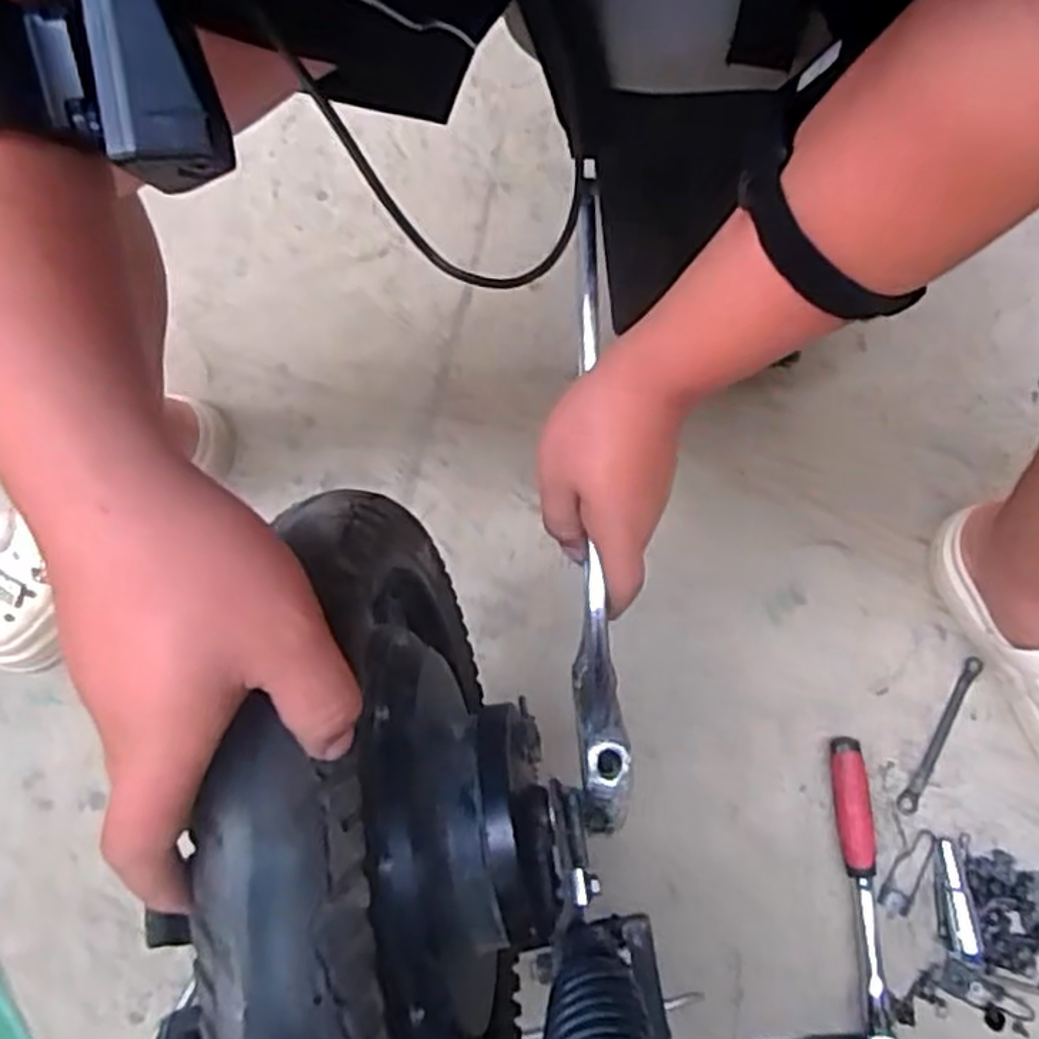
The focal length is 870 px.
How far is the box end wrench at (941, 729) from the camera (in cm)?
71.2
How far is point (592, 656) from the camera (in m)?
0.456
